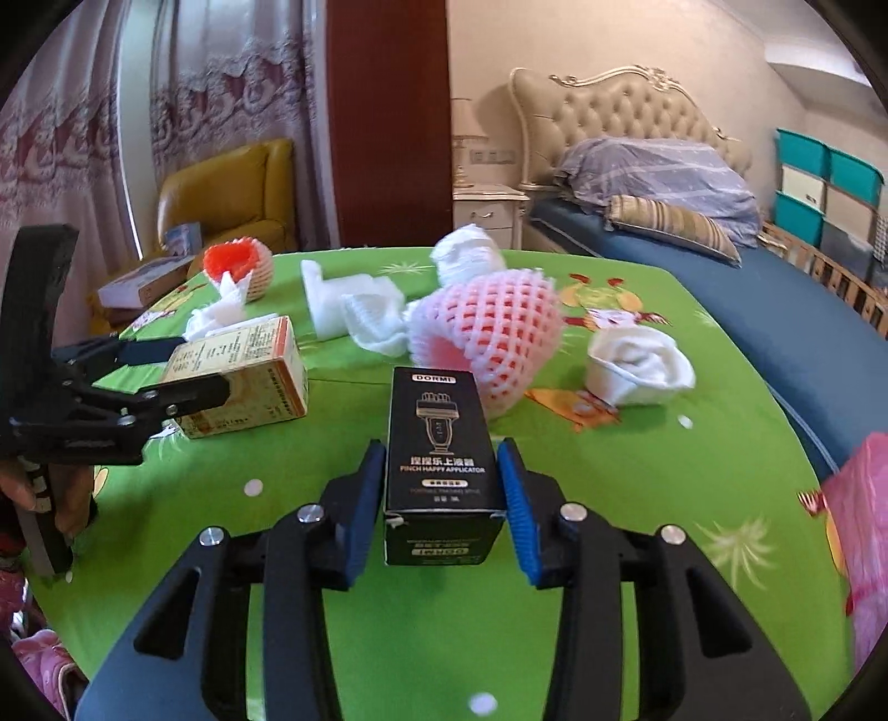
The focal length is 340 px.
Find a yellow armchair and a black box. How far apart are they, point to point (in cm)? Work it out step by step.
Yellow armchair: pixel (238, 193), depth ≈ 125.7 cm
Black box: pixel (445, 502), depth ≈ 9.8 cm
Difference in the image plane ≈ 128.3 cm
Depth difference = 125.7 - 9.8 = 115.9 cm
Total distance = sqrt(difference in the image plane^2 + depth difference^2) = sqrt(128.3^2 + 115.9^2) = 172.9 cm
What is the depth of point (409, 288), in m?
0.370
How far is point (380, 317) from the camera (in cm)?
25.6
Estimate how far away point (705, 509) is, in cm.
13.9
